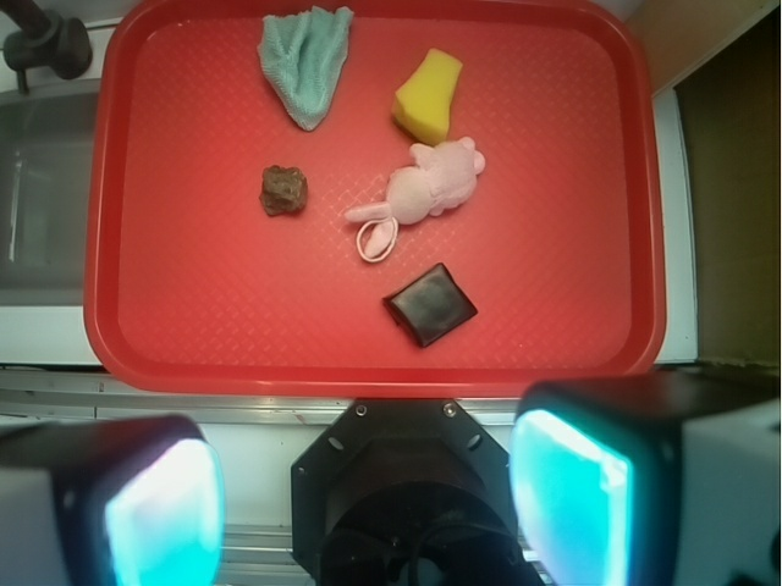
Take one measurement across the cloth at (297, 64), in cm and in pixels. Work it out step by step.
Actual size ≈ 5.6 cm
Opposite edges: (260, 60), (340, 70)
Size in the image = sqrt((340 - 260)^2 + (70 - 60)^2) = 81 px
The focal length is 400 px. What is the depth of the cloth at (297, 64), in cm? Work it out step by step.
Distance = focal length * actual size / size in the image = 400 * 5.6 / 81 = 27.7 cm
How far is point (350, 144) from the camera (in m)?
0.287
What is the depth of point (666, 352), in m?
0.294
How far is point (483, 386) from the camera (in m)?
0.271
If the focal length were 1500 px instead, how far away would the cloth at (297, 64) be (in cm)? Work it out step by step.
Distance = focal length * actual size / size in the image = 1500 * 5.6 / 81 = 103.7 cm
